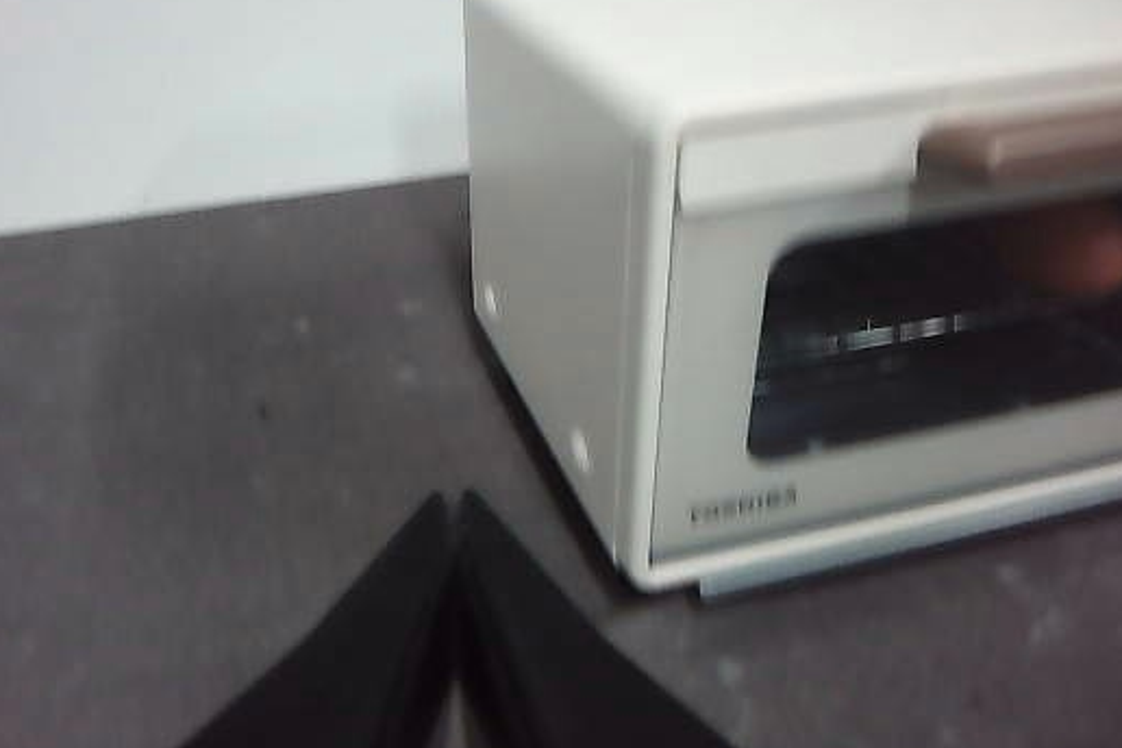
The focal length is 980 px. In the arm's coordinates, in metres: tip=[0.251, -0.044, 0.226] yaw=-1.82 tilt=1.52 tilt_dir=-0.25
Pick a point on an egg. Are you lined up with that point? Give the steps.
Egg: at (1088, 253)
Spot straight below the gripper: below the image
Error right in the image ≈ 0.203 m
Error up in the image ≈ 0.202 m
Image right, in the arm's axes = (cos(yaw), sin(yaw)) = (cos(-1.82), sin(-1.82)) = (-0.247, -0.969)
Image up, in the arm's axes = (-sin(yaw), cos(yaw)) = (0.969, -0.247)
Move = error right * image right + error up * image up = 0.203 * (-0.247, -0.969) + 0.202 * (0.969, -0.247) = (0.146, -0.247) m
Goal = tip + move = (0.251, -0.044) + (0.146, -0.247) = (0.397, -0.291) m
Length of the move = sqrt(0.146^2 + (-0.247)^2) = 0.287 m
Lined up (within 0.02 m)? 0.287 >= 0.02, so no
